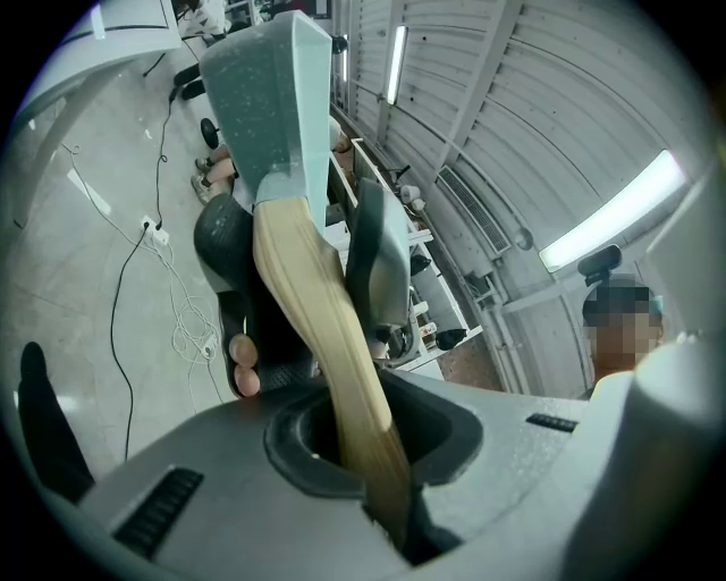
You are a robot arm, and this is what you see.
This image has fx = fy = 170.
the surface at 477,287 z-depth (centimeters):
187
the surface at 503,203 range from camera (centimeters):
148
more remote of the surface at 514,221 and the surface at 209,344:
surface at 514,221
